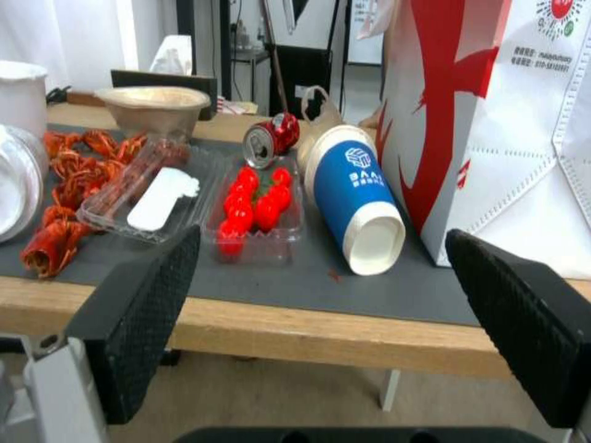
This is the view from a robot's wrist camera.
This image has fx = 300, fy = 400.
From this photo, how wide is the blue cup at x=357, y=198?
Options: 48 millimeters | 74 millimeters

74 millimeters

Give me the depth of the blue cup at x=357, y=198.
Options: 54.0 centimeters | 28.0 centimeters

28.0 centimeters

